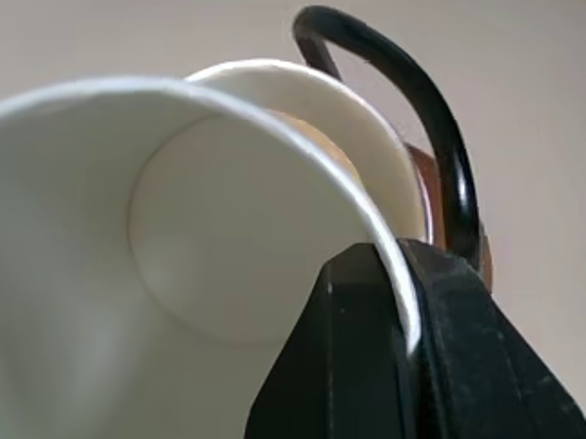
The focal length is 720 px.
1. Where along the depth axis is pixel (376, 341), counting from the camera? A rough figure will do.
Approx. 0.07 m
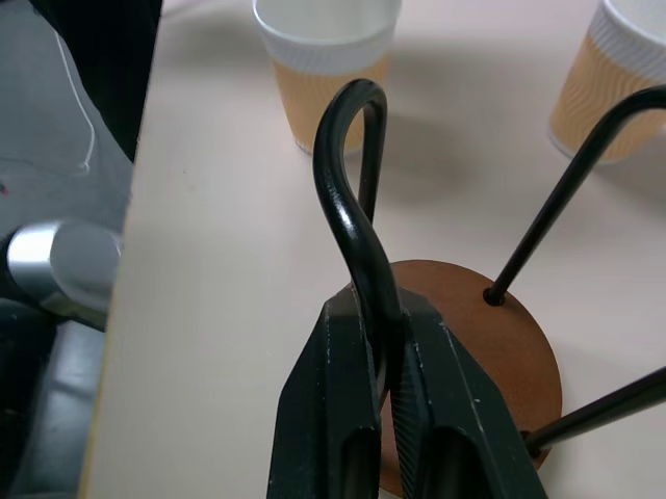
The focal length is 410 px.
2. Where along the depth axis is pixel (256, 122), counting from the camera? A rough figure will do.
Approx. 0.28 m
